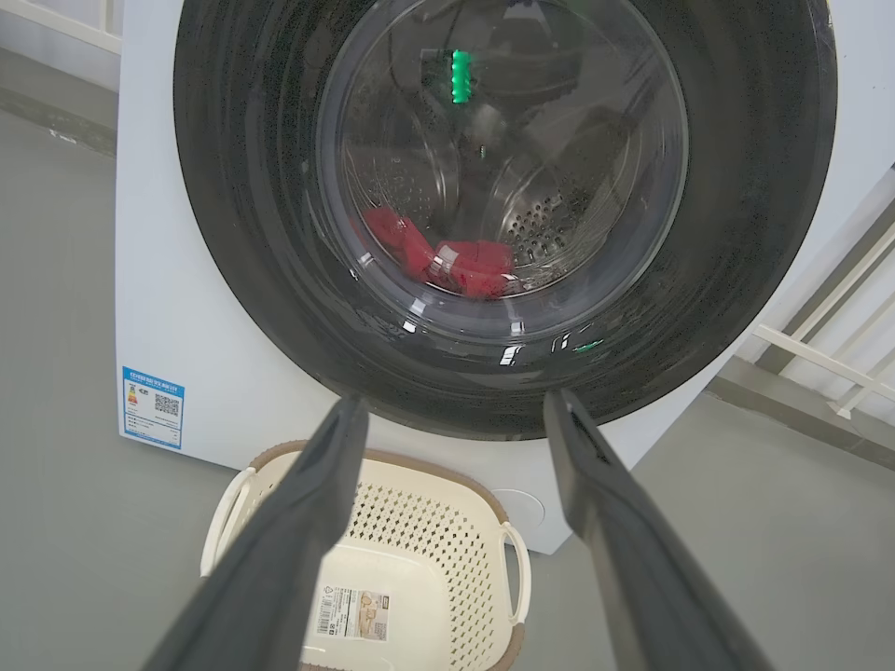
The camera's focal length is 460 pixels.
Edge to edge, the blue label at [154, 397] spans 6.8 centimeters.
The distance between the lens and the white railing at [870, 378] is 131.6 centimeters.
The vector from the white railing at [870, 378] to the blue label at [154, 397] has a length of 175.7 centimeters.
